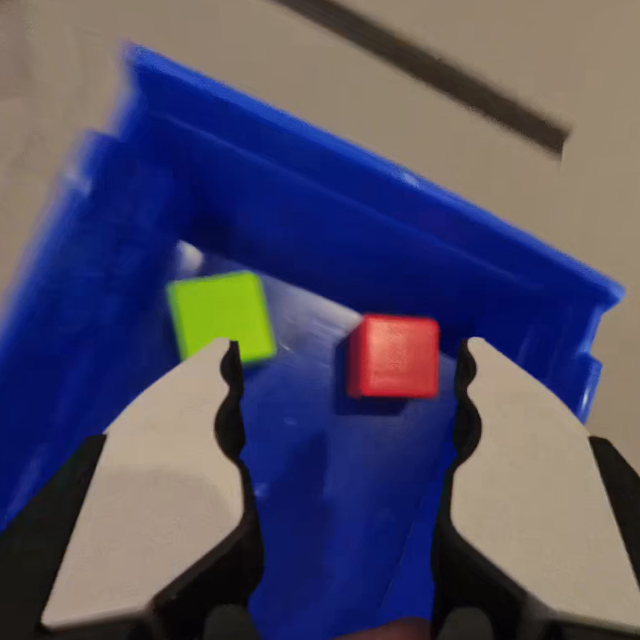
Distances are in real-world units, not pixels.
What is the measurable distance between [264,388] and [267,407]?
0.43 inches

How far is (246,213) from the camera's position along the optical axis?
248 millimetres

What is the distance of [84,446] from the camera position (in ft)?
0.29

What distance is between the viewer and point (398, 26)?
317mm

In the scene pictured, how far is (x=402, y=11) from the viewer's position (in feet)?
1.05

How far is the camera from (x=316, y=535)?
0.809 feet

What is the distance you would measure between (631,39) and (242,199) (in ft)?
1.05

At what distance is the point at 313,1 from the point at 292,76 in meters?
0.05

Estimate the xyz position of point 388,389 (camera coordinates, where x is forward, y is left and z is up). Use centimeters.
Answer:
(22.4, -3.5, -3.6)

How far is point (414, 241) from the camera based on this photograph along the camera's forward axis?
0.704 ft

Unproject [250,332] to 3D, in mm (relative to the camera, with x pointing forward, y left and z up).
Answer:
(221, 32, -8)

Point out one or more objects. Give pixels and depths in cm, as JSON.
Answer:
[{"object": "lime green cube", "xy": [221, 316], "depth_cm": 22.1}, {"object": "blue bin", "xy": [92, 360], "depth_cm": 21.2}, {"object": "red cube", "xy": [394, 358], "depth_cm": 22.7}]

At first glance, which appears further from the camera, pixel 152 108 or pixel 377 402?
pixel 377 402

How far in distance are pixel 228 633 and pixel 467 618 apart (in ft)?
0.10

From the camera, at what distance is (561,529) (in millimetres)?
65

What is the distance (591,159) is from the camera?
0.32 m
